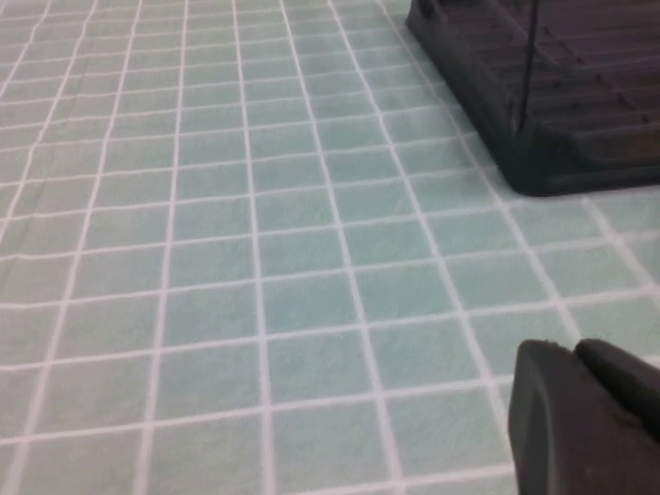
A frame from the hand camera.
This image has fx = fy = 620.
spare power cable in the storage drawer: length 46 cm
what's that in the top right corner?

It looks like a dark, black-rimmed tray or rack with a slatted surface.

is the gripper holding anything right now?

No, it doesn't appear to be holding anything.

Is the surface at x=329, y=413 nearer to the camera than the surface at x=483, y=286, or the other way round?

The surface at x=329, y=413 is nearer the lens.

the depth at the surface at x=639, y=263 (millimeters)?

About 341 mm from the camera.

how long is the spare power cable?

The spare power cable is 46 cm long.

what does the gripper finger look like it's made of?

Dark rubber or plastic

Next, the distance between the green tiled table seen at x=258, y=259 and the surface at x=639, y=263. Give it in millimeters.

Somewhere around 211 mm.

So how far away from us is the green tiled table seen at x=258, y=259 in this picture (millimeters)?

Looks like 369 mm.

